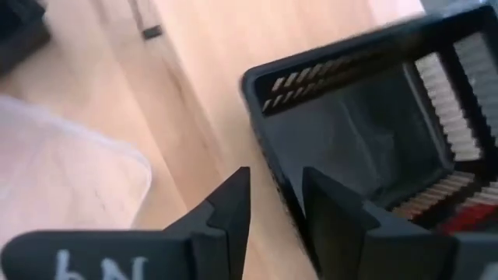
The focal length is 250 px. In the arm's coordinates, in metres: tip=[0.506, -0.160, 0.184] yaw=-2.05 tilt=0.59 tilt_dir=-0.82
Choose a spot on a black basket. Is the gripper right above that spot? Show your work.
Black basket: pixel (372, 107)
Where the gripper would land: (220, 187)
Gap right in the image ≈ 0.170 m
Gap up in the image ≈ 0.093 m
Image right, in the arm's axes = (cos(yaw), sin(yaw)) = (cos(-2.05), sin(-2.05)) = (-0.461, -0.887)
Image up, in the arm's axes = (-sin(yaw), cos(yaw)) = (0.887, -0.461)
Move = gap right * image right + gap up * image up = 0.170 * (-0.461, -0.887) + 0.093 * (0.887, -0.461) = (0.004, -0.194) m
Target = tip + move = (0.506, -0.160) + (0.004, -0.194) = (0.510, -0.354) m
Distance to move = sqrt(0.004^2 + (-0.194)^2) = 0.194 m
Lined up (within 0.02 m)? 0.194 >= 0.02, so no
